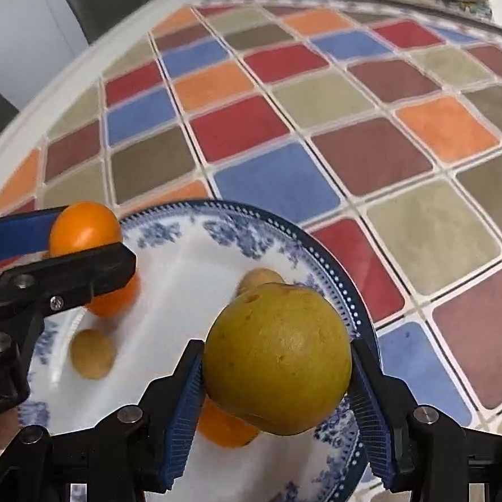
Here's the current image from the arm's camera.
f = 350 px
<question>Any idea how wide the yellow-green fruit is in cm? Roughly is fine.</question>
<answer>5 centimetres</answer>
<question>For this image, determine the depth of the yellow-green fruit. In cm, please. Roughly is fine.</question>
<answer>9 centimetres</answer>
